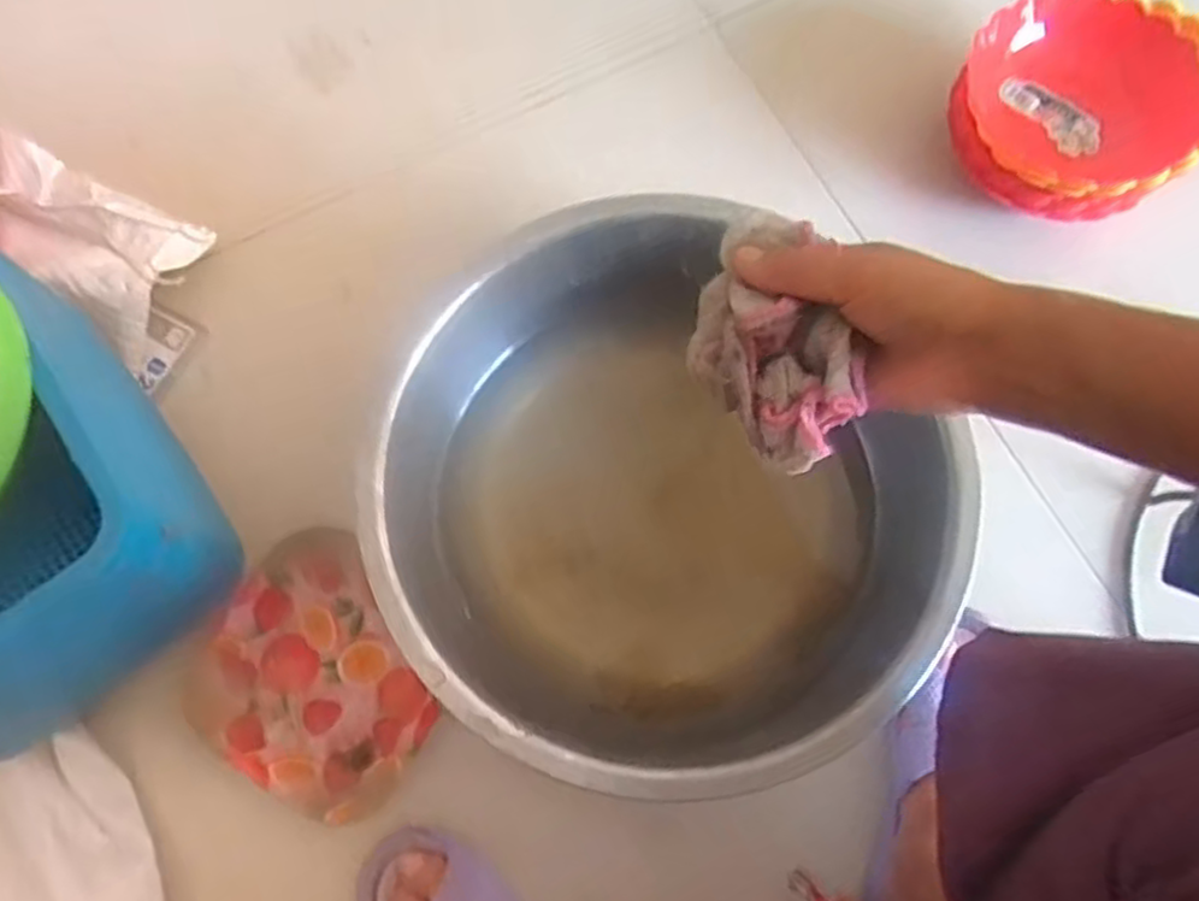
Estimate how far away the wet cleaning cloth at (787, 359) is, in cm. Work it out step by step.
Edge pixels: (729, 226), (820, 461)
Real size ≈ 11.8 cm
Size in the image = sqrt((820 - 729)^2 + (461 - 226)^2) = 252 px
Focal length ≈ 820 px
Distance from the camera = focal length * real size / size in the image = 820 * 11.8 / 252 = 38.4 cm
